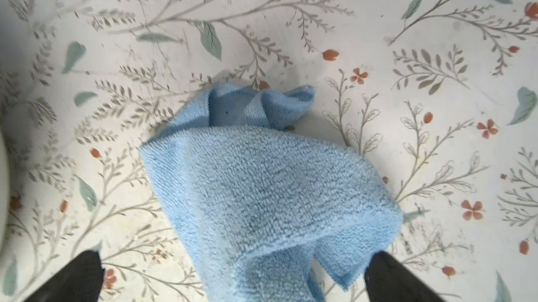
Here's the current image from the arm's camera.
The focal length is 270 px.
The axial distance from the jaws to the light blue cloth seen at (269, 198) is 5.2 centimeters.
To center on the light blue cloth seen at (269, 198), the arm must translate right.
